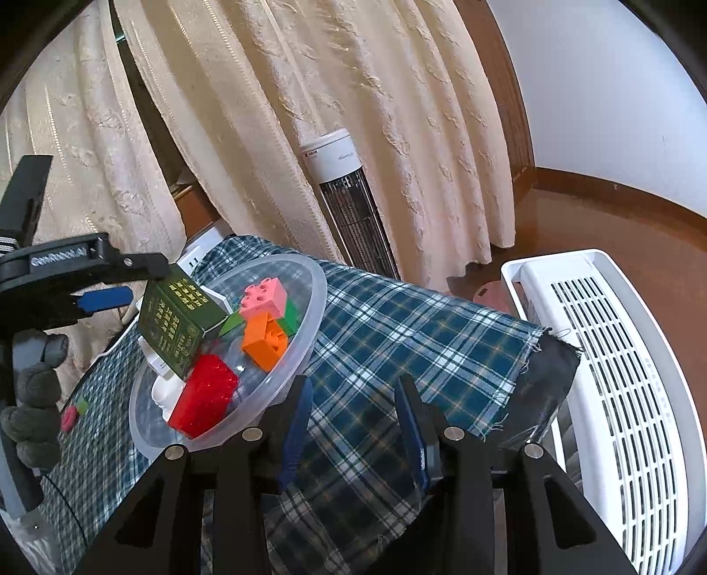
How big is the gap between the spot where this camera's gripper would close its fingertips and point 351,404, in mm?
27

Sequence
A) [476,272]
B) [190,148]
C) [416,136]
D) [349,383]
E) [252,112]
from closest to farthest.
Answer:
[349,383]
[252,112]
[190,148]
[416,136]
[476,272]

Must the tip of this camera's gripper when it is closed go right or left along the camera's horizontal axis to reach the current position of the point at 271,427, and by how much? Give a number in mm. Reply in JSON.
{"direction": "left", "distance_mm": 29}

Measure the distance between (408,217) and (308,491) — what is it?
81.6cm

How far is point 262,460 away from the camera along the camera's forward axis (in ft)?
0.224

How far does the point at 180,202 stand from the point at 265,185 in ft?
0.700

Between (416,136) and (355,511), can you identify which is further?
(416,136)

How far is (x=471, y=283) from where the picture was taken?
1.210 m

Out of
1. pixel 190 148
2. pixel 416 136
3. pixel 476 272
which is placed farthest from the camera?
pixel 476 272

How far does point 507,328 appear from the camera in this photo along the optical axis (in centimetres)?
14.1

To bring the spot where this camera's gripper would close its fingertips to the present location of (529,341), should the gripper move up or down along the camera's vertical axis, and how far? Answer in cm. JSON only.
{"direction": "up", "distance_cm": 2.0}

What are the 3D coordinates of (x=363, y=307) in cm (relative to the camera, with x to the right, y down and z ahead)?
(0.6, -0.3, 20.8)

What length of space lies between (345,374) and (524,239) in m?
1.562

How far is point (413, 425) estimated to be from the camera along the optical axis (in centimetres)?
8.2

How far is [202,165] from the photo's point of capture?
0.464 meters

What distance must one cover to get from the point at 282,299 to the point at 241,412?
10.4cm

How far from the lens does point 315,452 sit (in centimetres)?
13.4

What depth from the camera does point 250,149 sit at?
44.3 centimetres

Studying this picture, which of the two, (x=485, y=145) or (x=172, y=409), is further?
(x=485, y=145)

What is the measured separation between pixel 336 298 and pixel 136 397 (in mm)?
221

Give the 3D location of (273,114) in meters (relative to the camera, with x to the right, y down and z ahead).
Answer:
(-0.156, -0.372, 0.400)

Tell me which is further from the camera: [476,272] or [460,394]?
[476,272]

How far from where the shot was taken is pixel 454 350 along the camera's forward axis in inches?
5.77

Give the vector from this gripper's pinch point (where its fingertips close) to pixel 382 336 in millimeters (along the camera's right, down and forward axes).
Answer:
(17, -20, 50)

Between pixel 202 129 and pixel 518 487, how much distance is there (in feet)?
2.320

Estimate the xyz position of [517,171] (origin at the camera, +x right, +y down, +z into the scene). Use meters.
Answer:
(1.196, -1.029, 1.557)

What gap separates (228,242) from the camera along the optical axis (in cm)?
49.2
